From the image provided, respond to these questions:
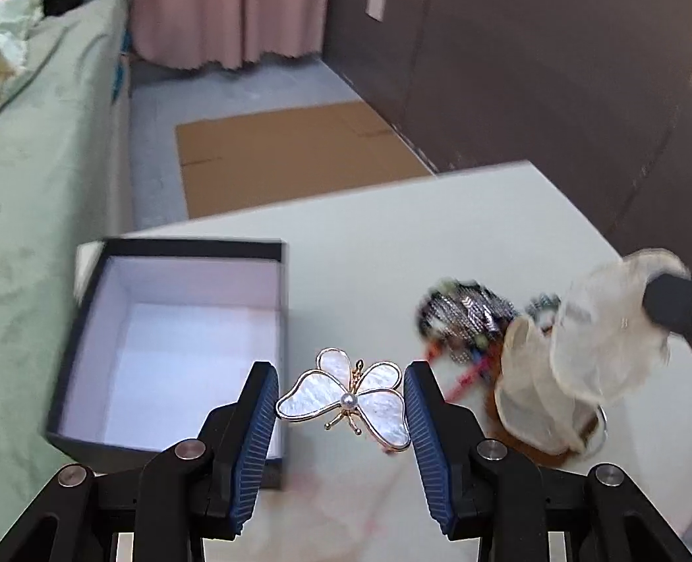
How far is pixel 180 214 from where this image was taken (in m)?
0.92

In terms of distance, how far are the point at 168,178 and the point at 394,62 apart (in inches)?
30.12

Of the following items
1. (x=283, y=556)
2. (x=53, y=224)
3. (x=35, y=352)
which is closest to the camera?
(x=283, y=556)

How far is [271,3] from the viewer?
1.25 meters

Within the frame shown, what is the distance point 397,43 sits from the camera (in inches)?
42.64

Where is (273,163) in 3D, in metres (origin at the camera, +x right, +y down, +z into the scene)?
(-0.200, -0.323, 1.076)

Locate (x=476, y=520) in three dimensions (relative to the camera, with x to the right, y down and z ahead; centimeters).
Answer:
(2.5, 4.6, 6.5)

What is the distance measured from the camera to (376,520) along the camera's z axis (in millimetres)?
177

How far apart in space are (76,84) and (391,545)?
0.66 metres

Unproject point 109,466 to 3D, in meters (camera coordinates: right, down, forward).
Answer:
(-0.109, 0.087, 0.151)

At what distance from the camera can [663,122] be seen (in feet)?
1.55

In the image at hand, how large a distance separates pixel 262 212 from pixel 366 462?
7.76 inches

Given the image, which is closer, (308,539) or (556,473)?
(556,473)

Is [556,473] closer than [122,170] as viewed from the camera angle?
Yes

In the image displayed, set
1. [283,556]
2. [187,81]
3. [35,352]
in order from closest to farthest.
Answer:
[283,556] < [35,352] < [187,81]

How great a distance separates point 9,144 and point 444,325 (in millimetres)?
513

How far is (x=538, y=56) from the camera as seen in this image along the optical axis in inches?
26.23

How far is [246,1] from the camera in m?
1.19

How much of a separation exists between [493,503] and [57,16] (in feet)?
4.38

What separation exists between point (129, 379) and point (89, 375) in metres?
0.03

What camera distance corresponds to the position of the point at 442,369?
0.779 ft

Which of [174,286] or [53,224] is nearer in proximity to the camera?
[174,286]

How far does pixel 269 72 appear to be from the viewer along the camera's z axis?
1475mm
